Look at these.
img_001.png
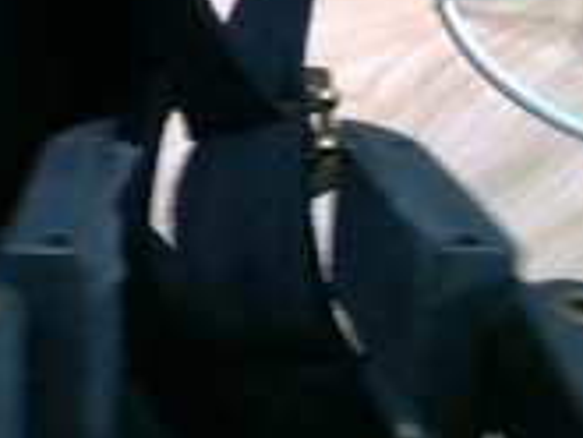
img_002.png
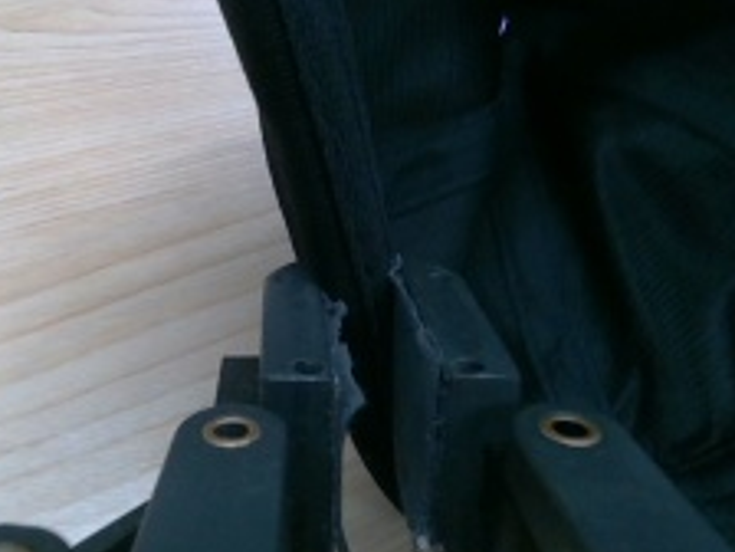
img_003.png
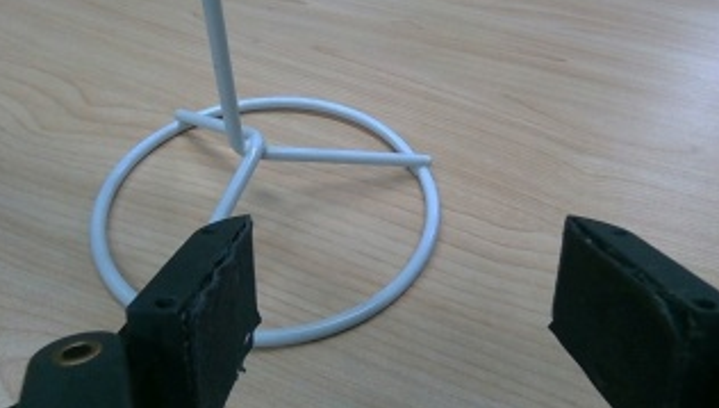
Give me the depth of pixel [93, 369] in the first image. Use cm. 7.5 centimetres
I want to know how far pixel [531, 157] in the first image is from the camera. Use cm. 29.5 centimetres
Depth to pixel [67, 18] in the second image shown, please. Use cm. 22.0 centimetres
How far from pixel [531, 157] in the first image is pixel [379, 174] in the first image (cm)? 21.5 centimetres
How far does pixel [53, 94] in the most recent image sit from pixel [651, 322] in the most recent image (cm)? 27.8 centimetres
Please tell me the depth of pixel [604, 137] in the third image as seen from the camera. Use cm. 24.1 centimetres
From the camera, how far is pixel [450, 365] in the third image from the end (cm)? 8.2 centimetres
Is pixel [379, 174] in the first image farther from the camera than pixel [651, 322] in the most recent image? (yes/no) Yes
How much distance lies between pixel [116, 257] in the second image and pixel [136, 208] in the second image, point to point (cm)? 1.7 centimetres
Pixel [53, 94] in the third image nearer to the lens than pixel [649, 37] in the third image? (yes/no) Yes
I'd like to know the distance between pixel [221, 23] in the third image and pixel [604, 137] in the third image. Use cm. 18.7 centimetres
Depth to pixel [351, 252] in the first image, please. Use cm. 10.0 centimetres
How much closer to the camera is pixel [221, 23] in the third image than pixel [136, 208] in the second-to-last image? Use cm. 3.1 centimetres
